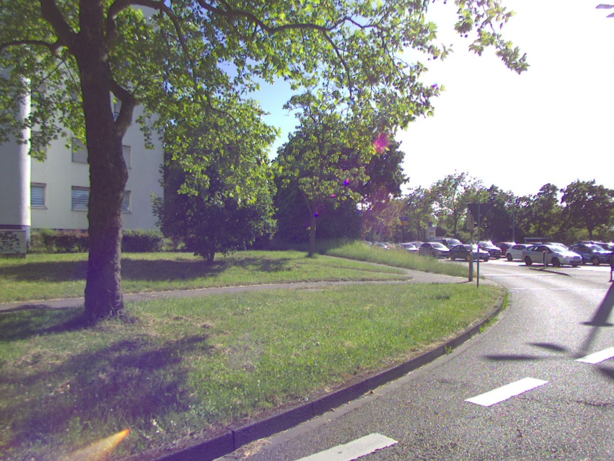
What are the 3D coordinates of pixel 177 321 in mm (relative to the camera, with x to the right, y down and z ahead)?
(-2182, 1475, 8077)

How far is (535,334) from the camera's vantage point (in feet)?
28.8

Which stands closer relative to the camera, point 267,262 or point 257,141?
point 257,141

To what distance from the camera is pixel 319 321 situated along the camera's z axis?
8.47m

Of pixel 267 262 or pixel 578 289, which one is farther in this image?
pixel 267 262

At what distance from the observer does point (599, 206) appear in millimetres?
79941

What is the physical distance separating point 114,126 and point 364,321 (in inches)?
204

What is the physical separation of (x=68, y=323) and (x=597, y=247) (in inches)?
1514

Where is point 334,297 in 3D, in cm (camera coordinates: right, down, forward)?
(68, 165, 1249)

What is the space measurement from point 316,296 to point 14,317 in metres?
6.97

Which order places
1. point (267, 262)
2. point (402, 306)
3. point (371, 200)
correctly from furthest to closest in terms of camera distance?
point (371, 200), point (267, 262), point (402, 306)

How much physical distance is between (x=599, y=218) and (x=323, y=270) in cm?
7210

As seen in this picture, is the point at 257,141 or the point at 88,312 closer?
the point at 88,312

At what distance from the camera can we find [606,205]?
78655 millimetres

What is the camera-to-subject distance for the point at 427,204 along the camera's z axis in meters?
74.0

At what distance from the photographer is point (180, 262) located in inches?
778

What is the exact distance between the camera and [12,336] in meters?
6.72

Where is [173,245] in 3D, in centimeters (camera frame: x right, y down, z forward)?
(-765, 84, 2752)

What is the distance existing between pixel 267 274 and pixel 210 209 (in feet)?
11.0

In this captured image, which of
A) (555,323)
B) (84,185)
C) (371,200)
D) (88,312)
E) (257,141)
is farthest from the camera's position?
(371,200)

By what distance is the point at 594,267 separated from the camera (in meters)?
31.3

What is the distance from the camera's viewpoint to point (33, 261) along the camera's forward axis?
53.1 ft

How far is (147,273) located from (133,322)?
29.9 feet
